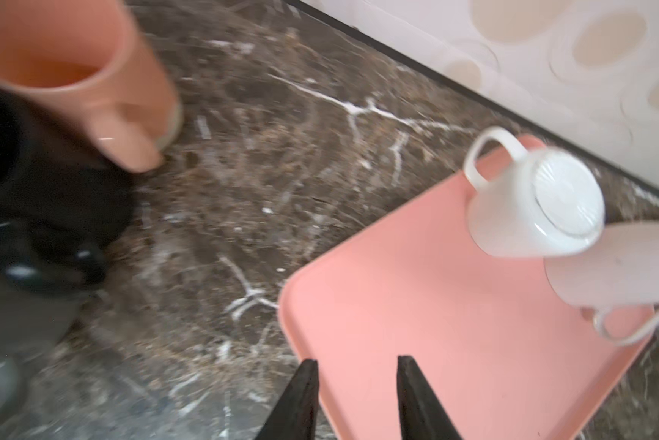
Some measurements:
> What distance along the pointing axis separates the jaws from the white mug located at (533, 206) (inches)? Reply in plain English.
About 5.2 inches along the axis.
> what is distance of the pale pink mug located at (624, 268) to the camera
Use inches. Reply in plain English.
About 9.1 inches from the camera.
> How far apart sideways are the gripper tips and the pale pink mug located at (624, 268), and in what direction (inches)? Reply in plain English.
Roughly 9.7 inches right.
